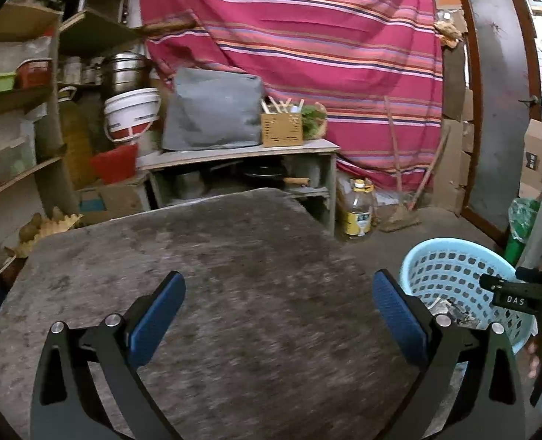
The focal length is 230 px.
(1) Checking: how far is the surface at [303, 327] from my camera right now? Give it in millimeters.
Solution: 229 mm
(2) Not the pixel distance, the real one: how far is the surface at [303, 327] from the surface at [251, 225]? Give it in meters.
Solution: 0.240 m
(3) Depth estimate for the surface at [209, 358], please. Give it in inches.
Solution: 7.9 in
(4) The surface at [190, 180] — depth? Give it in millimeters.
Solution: 939 mm
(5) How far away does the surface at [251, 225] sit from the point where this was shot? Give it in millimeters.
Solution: 431 mm
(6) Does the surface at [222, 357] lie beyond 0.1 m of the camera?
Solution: Yes
